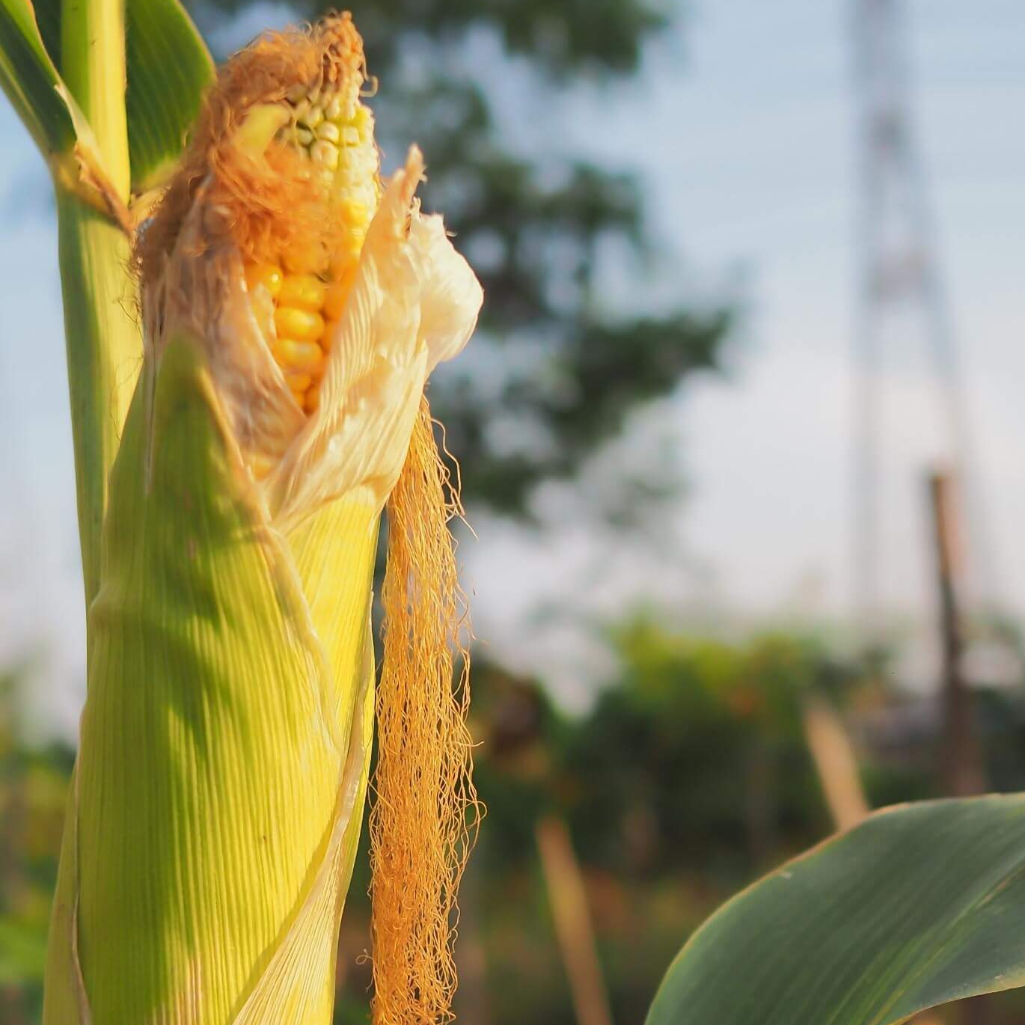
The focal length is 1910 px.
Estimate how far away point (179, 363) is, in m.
0.321
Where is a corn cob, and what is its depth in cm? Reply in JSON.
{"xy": [330, 256], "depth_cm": 34.2}
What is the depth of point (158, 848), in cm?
33.2
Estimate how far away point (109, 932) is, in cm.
33.5
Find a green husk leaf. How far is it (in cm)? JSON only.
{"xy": [208, 775], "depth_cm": 33.3}
